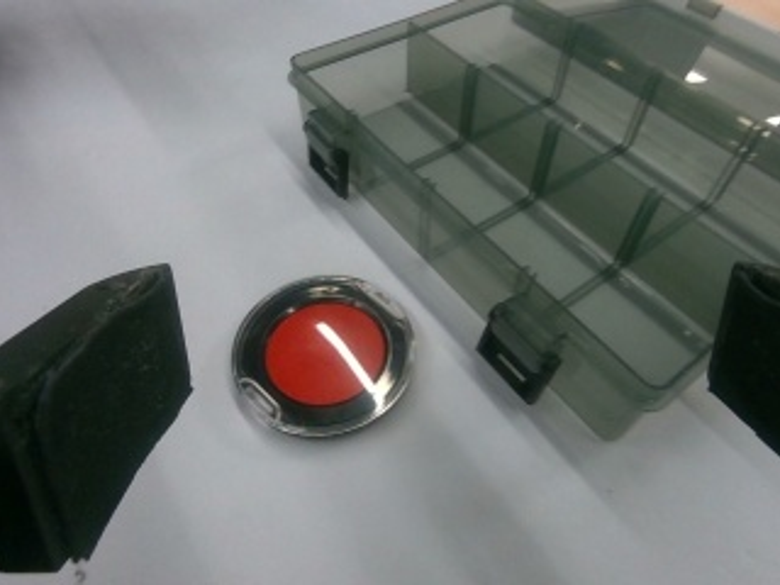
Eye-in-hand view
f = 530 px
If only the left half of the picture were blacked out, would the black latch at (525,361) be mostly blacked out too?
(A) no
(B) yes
(A)
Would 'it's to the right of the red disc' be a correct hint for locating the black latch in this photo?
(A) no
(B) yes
(B)
